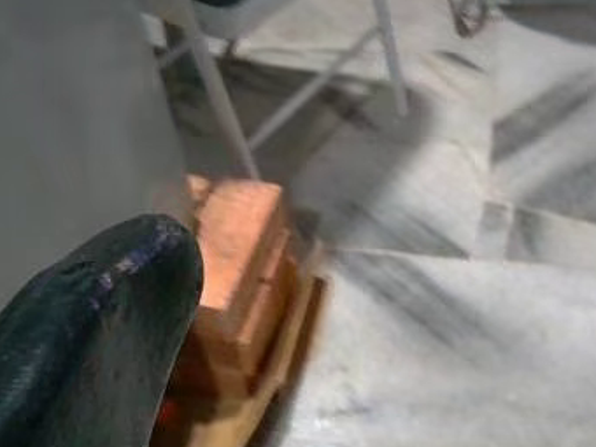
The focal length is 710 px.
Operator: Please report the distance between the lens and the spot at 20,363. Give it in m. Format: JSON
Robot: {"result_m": 0.066}
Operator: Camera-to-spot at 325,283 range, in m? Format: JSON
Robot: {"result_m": 1.050}
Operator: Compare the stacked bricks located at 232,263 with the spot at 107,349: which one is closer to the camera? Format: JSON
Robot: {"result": "spot at 107,349"}
